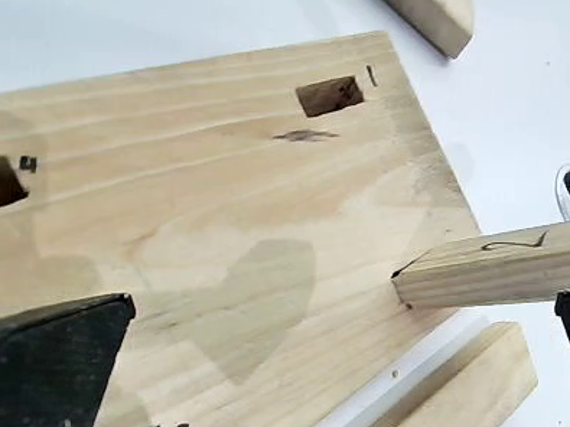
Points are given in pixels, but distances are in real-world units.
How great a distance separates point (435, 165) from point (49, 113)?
16.3 cm

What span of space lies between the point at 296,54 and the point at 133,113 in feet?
0.258

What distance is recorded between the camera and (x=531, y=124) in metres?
0.314

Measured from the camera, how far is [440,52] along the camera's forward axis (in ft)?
0.951

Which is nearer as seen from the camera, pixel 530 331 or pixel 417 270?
pixel 417 270

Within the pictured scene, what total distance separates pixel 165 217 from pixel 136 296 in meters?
0.028

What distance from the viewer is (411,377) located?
7.94 inches

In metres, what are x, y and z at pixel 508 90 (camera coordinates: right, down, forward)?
(0.158, -0.087, 0.313)

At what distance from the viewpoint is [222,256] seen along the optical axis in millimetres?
155

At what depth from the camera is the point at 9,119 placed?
0.468ft

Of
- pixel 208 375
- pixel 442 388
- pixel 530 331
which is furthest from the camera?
pixel 530 331

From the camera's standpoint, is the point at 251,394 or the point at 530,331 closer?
the point at 251,394

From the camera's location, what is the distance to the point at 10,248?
0.131 meters

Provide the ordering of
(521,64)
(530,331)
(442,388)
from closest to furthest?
(442,388)
(530,331)
(521,64)

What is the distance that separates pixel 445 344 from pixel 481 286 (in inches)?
2.87

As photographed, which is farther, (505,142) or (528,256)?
(505,142)

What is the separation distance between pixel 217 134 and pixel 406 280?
0.095 m

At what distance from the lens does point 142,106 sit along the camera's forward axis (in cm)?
16.2

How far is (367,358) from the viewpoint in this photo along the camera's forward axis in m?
0.166

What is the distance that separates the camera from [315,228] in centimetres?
17.6

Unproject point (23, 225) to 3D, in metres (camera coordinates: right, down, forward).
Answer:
(-0.073, 0.004, 0.134)

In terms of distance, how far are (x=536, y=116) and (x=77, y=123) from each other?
303mm

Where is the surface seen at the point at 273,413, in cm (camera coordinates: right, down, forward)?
(-0.4, 6.9, 14.4)
